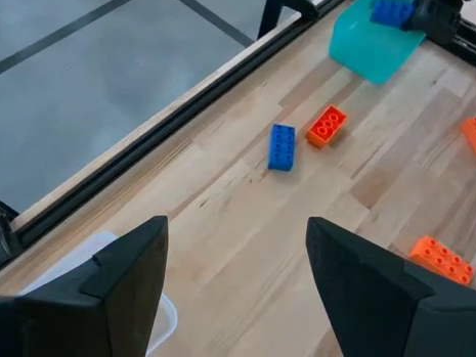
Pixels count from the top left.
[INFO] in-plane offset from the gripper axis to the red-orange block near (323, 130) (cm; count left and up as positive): (-14.7, -4.5)
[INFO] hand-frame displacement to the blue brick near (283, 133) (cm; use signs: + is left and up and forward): (-8.7, -4.8, 36.4)
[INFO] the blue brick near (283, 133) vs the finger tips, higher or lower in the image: higher
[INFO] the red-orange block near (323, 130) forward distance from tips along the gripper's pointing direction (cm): 37.1
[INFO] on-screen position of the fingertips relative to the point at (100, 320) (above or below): above
